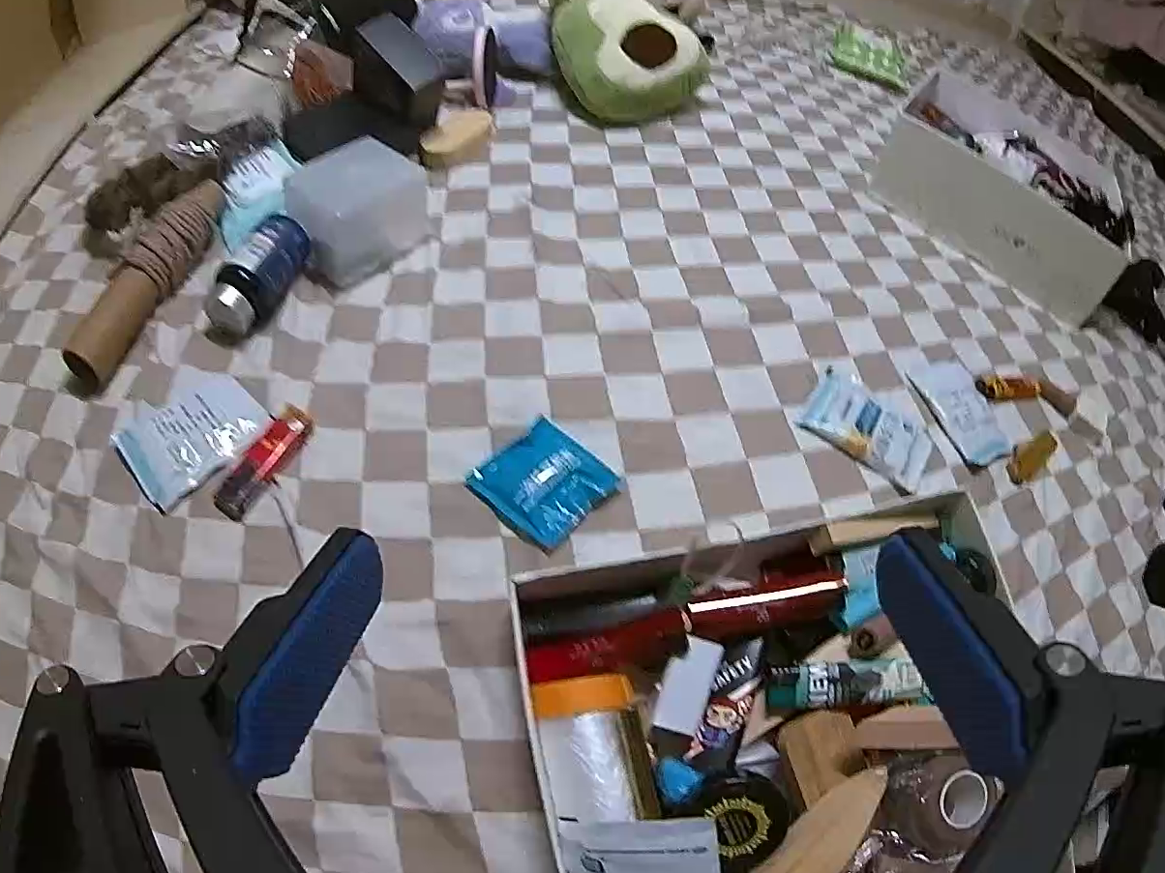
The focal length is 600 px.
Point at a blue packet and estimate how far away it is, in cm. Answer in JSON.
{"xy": [541, 484], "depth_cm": 32.8}
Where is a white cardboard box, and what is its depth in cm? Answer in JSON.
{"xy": [928, 174], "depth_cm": 56.2}
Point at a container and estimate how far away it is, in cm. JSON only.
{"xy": [358, 200], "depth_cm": 39.4}
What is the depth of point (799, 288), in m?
0.49
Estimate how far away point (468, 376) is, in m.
0.39
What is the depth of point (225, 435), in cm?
30.9
